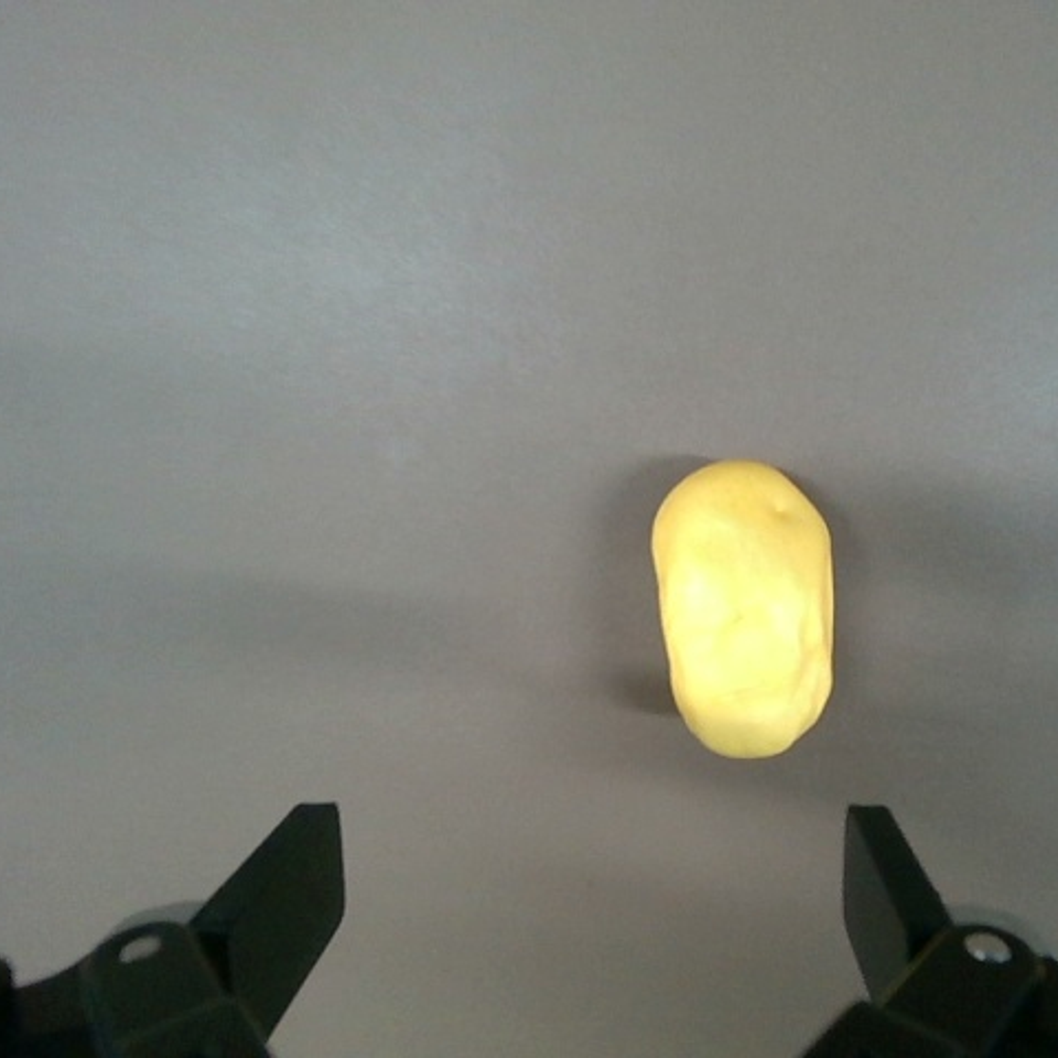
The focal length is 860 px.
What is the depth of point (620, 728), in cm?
31.4
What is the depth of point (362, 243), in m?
0.29
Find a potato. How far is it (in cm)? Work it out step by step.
Position in the image: (741, 545)
Endpoints: (742, 461), (742, 757)
Apparent span = 757 - 461 = 296 px
Physical span ≈ 9.1 cm
Distance = focal length × physical span / apparent span = 860 × 9.1 / 296 = 26.4 cm
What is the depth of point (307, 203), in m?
0.29
